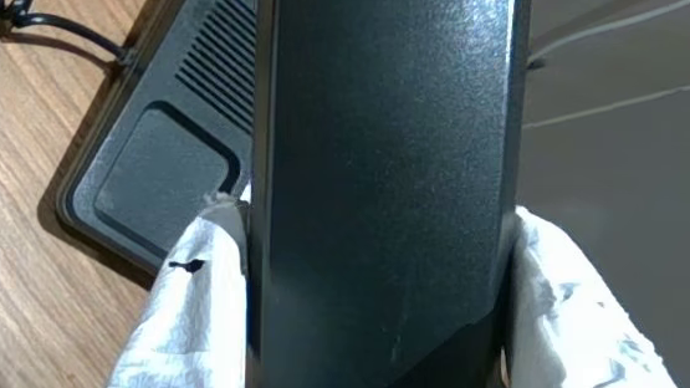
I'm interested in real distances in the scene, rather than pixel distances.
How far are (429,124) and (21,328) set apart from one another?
0.295 meters

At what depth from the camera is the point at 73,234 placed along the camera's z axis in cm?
35.9

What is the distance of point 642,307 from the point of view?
1.061 meters

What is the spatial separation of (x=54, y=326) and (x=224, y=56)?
0.481 feet

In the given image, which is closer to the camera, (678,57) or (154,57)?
(154,57)

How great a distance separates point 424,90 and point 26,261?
295 mm

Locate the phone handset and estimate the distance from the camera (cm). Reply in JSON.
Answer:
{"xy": [388, 123], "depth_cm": 9.2}

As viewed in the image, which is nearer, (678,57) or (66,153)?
(66,153)

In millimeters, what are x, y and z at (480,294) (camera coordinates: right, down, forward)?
(16, 12, 94)

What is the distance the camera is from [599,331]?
80 mm

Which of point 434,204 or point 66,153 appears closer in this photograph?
point 434,204

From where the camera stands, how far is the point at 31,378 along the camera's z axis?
33.7cm

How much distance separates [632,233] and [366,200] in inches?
42.14

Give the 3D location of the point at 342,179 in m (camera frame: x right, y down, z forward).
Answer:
(0.000, -0.001, 0.093)

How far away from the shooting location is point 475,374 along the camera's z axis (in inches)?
3.72

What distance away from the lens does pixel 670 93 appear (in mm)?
1086

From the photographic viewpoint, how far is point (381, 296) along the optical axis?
0.307 feet

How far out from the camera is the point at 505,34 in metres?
0.093
